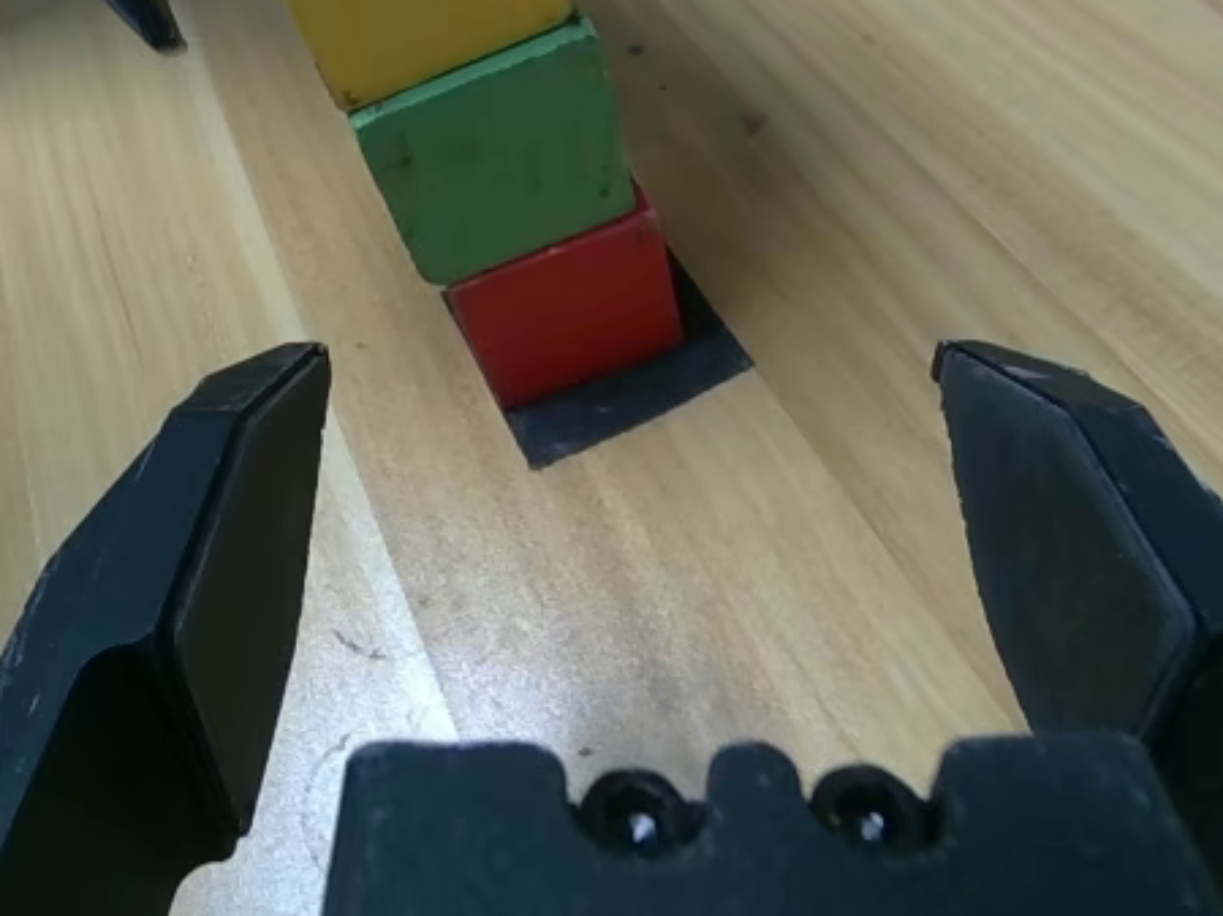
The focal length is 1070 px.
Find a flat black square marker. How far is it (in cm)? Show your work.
Location: (640, 400)
Endpoints: (525, 460), (719, 315)
Apparent size = sqrt((719 - 525)**2 + (460 - 315)**2) = 242 px
True size ~ 5.0 cm
Depth = focal length * true size / apparent size = 1070 * 5.0 / 242 = 22.1 cm
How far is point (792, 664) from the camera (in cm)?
17.4
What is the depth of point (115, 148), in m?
0.299
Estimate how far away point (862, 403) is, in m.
0.200
